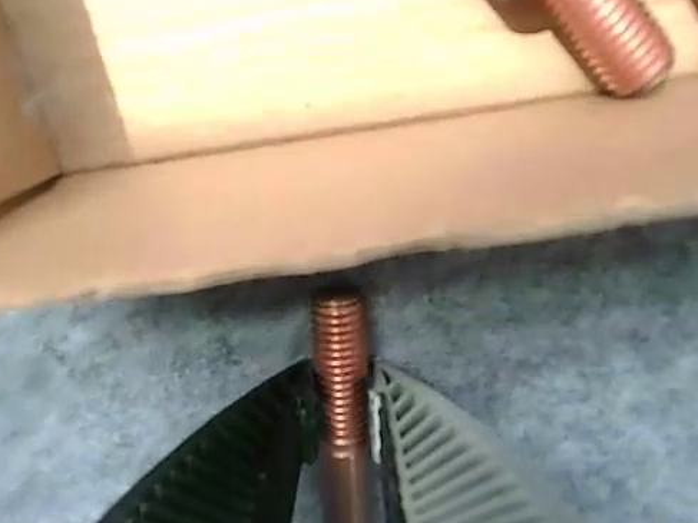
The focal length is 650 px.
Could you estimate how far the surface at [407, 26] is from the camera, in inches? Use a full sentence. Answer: The estimated depth of the surface at [407, 26] from the camera is 4.5 inches.
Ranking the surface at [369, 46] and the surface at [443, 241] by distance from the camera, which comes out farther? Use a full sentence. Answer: Of the surface at [369, 46] and the surface at [443, 241], the more distant from the viewpoint is the surface at [369, 46].
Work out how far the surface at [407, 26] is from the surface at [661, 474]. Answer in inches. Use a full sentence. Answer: Going straight from the surface at [407, 26] to the surface at [661, 474] covers 4.1 inches.
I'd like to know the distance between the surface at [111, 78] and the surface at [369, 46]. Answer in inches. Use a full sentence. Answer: Measured in 3D, the distance from the surface at [111, 78] to the surface at [369, 46] is 1.8 inches.
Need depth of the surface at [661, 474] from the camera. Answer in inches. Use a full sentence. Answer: The distance between the lens and the surface at [661, 474] is 5.3 inches.
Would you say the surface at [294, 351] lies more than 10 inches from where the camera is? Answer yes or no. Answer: no
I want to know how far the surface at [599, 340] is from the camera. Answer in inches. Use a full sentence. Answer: The distance from the camera to the surface at [599, 340] is 4.9 inches.
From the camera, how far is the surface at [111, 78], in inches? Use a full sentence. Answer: From the viewpoint of this photo, the surface at [111, 78] is 4.6 inches away.
